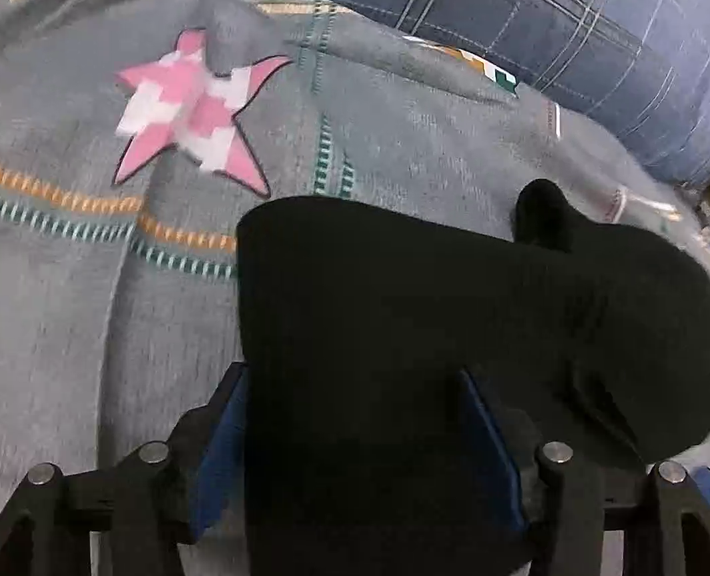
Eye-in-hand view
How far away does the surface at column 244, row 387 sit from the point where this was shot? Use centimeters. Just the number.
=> 11.5
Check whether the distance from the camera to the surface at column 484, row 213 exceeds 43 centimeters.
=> No.
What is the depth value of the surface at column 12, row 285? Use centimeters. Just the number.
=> 9.3
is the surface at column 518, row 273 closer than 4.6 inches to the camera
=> No.
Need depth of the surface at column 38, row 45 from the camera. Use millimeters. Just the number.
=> 124
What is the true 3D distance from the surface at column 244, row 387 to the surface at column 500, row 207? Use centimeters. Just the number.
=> 16.2
